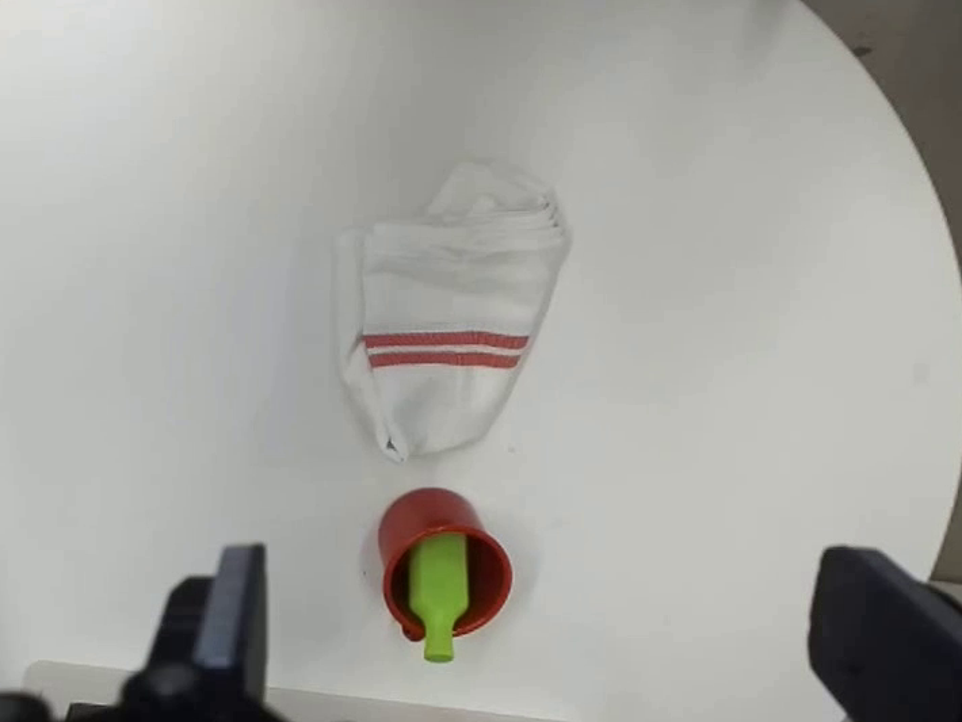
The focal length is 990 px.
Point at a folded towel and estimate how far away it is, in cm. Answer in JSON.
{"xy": [446, 298], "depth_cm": 68.1}
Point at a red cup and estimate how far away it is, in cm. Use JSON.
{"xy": [426, 515], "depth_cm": 72.2}
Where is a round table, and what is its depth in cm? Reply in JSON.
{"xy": [48, 392], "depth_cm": 71.9}
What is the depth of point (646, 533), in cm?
79.4
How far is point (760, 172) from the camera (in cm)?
69.0
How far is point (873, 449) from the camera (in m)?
0.78
